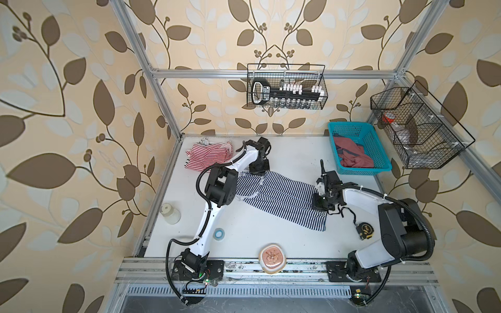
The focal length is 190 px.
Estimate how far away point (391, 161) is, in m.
1.010
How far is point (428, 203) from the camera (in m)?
0.785
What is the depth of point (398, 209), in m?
0.507
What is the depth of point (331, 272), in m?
0.749
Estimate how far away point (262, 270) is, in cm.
75.4
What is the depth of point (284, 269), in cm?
76.1
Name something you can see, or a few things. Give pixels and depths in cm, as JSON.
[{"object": "aluminium base rail", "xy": [300, 279], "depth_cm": 74.6}, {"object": "teal plastic laundry basket", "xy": [359, 150], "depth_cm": 113.3}, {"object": "pink red garment", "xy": [348, 159], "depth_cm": 105.8}, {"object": "pink round dish", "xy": [272, 258], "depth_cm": 76.1}]
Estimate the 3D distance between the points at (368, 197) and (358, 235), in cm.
37.2
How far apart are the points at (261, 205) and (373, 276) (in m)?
0.519
